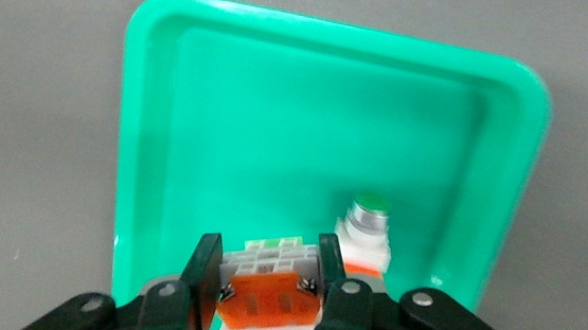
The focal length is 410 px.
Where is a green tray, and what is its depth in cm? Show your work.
Location: (264, 115)
Endpoints: (120, 146), (531, 168)
Size in pixels = √((531 - 120)² + (168 - 146)²) = 412 px
True size ≈ 26.6 cm
Distance from the camera = focal length × true size / size in pixels = 410 × 26.6 / 412 = 26.5 cm
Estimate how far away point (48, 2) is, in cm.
28.7
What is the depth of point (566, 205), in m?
0.284
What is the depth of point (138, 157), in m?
0.283
